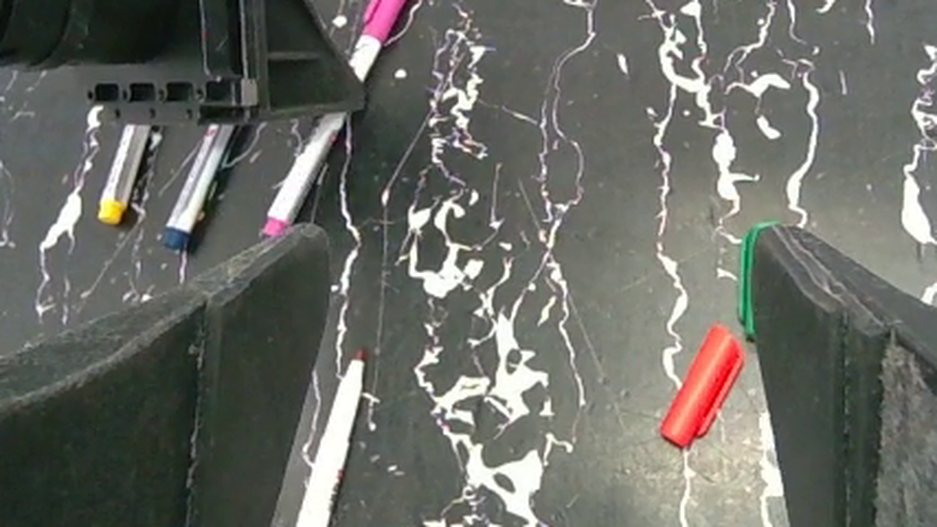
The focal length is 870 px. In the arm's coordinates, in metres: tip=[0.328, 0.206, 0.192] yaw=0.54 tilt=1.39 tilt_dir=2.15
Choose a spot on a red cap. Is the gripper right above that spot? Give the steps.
Red cap: pixel (703, 385)
Where the gripper would land: (670, 426)
Gap right in the image ≈ 0.012 m
Gap up in the image ≈ 0.013 m
Image right, in the arm's axes = (cos(yaw), sin(yaw)) = (cos(0.54), sin(0.54)) = (0.858, 0.514)
Image up, in the arm's axes = (-sin(yaw), cos(yaw)) = (-0.514, 0.858)
Move = gap right * image right + gap up * image up = 0.012 * (0.858, 0.514) + 0.013 * (-0.514, 0.858) = (0.004, 0.017) m
Target = tip + move = (0.328, 0.206) + (0.004, 0.017) = (0.332, 0.223) m
Length of the move = sqrt(0.004^2 + 0.017^2) = 0.017 m
Lined up (within 0.02 m)? 0.017 < 0.02, so yes
